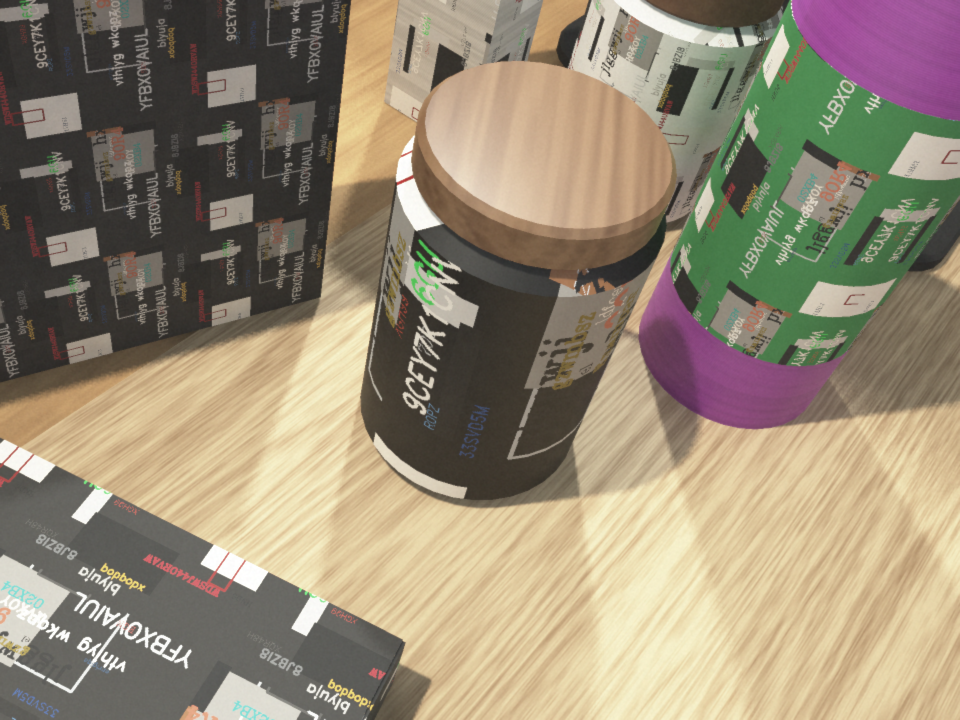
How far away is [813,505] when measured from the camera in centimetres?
38.3

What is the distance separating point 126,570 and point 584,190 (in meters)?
0.161

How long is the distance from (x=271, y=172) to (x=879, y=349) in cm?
26.7

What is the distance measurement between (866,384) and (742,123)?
0.148 meters

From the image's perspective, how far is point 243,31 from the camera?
0.953 feet

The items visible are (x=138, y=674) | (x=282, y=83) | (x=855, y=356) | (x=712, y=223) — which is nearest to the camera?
(x=138, y=674)

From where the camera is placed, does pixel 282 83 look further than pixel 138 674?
Yes

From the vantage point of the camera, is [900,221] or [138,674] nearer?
[138,674]

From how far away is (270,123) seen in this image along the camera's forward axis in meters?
0.321

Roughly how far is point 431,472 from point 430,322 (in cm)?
6.9

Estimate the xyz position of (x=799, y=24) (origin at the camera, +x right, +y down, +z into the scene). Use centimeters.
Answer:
(9.3, -9.7, 30.0)

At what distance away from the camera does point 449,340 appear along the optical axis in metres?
0.292

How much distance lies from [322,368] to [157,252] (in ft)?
0.241

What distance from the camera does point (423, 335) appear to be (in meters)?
0.298

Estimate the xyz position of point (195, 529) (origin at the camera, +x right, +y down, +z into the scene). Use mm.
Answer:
(-91, 54, 330)

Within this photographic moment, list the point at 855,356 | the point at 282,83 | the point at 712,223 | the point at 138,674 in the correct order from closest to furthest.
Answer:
1. the point at 138,674
2. the point at 282,83
3. the point at 712,223
4. the point at 855,356

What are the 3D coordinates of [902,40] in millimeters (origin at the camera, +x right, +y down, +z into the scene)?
(112, -84, 273)

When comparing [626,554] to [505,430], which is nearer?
[505,430]

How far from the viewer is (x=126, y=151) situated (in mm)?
302

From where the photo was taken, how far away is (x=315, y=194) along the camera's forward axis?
35.5cm

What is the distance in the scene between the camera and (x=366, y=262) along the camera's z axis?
0.417 metres

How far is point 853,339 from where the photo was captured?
0.370 m

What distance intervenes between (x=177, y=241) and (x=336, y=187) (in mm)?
114
